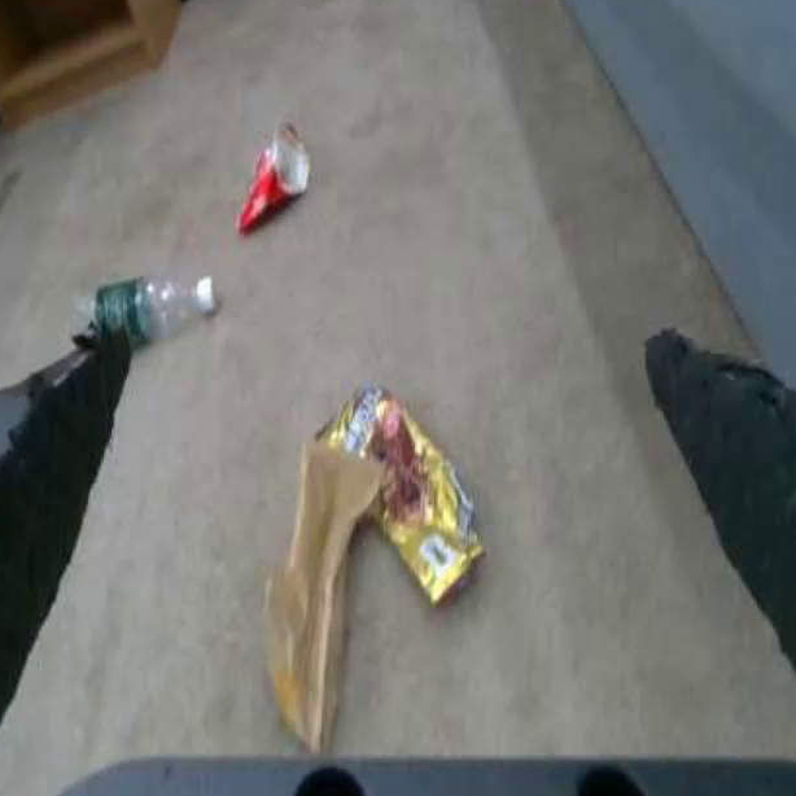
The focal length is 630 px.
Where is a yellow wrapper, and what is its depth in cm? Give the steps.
Position in the image: (420, 497)
Opposite edges: (350, 400), (468, 574)
Size in the image = √((468 - 350)² + (574 - 400)²) = 210 px
Actual size ≈ 18.5 cm
Depth = focal length × actual size / size in the image = 630 × 18.5 / 210 = 55.5 cm
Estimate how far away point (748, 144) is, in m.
0.453
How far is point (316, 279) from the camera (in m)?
0.776
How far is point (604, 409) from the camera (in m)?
0.541
